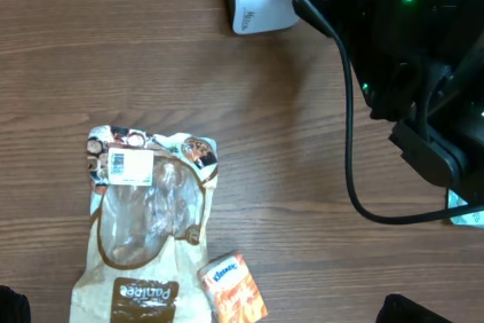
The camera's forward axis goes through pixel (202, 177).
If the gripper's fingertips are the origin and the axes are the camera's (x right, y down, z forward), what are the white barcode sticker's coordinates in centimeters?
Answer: (-7.9, -5.2, 31.5)
